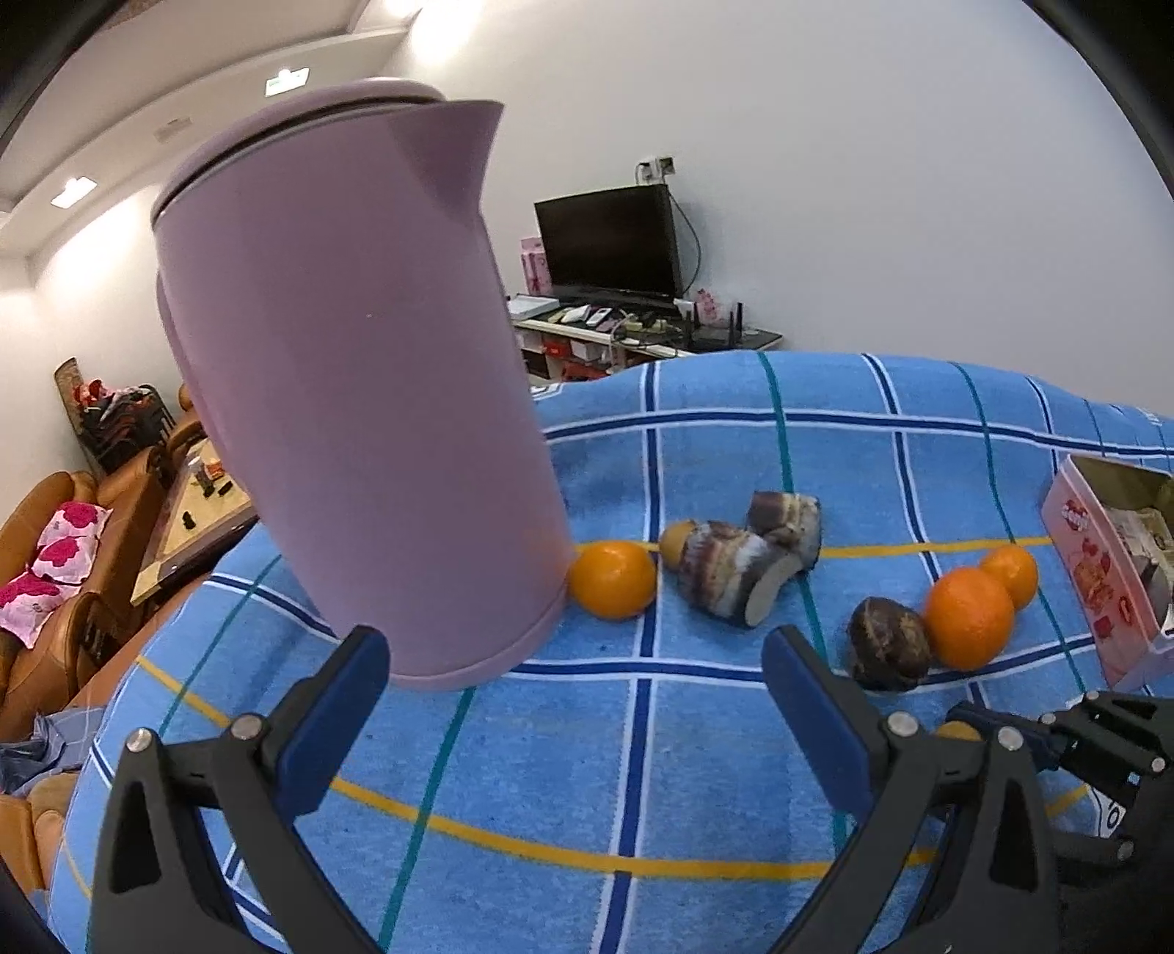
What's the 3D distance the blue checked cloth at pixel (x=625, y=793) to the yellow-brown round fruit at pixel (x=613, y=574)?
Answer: 8.9 centimeters
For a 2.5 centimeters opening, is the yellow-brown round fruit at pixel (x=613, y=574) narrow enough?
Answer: Nope
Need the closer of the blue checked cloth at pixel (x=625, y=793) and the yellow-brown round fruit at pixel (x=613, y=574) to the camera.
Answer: The blue checked cloth
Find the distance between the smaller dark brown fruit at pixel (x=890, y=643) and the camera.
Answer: 13.1 centimeters
